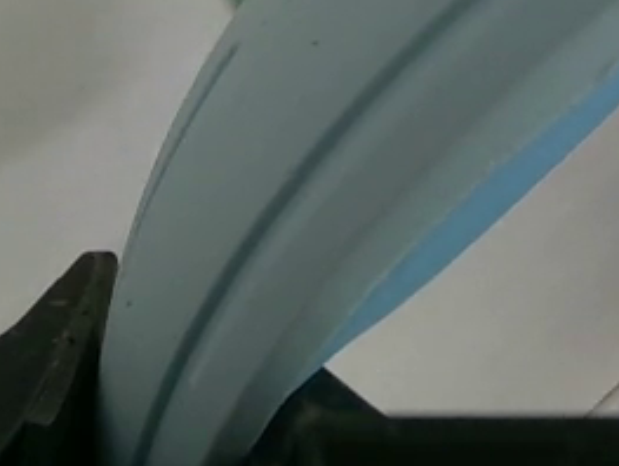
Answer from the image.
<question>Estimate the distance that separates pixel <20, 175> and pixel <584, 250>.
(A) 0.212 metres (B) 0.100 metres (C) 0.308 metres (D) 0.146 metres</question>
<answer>(C) 0.308 metres</answer>
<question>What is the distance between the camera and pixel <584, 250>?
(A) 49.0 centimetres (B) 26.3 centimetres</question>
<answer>(A) 49.0 centimetres</answer>
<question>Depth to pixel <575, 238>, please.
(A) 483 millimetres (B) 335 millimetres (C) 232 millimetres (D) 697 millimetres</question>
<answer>(A) 483 millimetres</answer>
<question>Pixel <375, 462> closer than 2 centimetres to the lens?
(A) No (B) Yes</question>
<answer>(A) No</answer>
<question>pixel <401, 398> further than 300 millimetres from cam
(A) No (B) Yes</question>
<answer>(B) Yes</answer>
